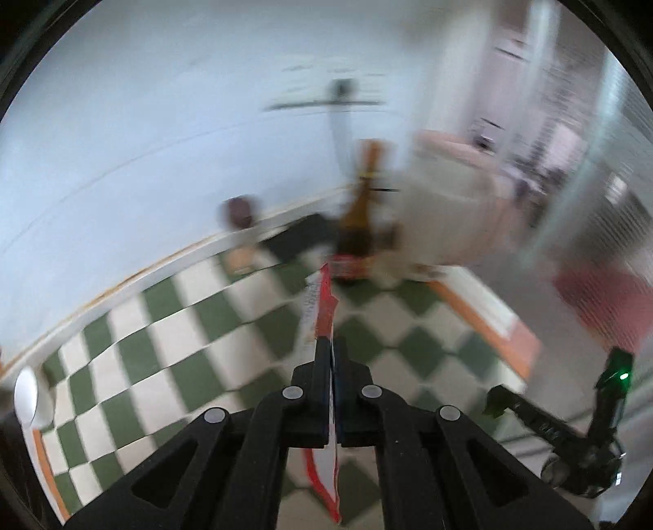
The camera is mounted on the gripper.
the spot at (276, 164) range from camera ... 40.8 centimeters
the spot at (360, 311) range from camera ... 40.6 centimeters
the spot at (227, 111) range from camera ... 27.8 centimeters
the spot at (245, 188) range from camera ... 39.9 centimeters
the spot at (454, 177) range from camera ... 29.0 centimeters
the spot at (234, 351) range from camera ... 34.0 centimeters
